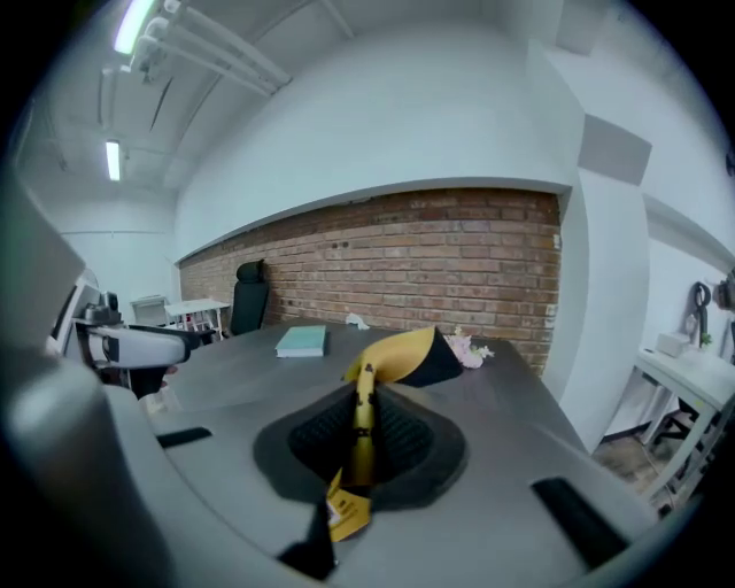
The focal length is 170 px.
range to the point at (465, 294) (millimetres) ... 721
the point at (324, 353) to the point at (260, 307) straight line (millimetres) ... 736
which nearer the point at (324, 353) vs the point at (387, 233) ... point at (324, 353)
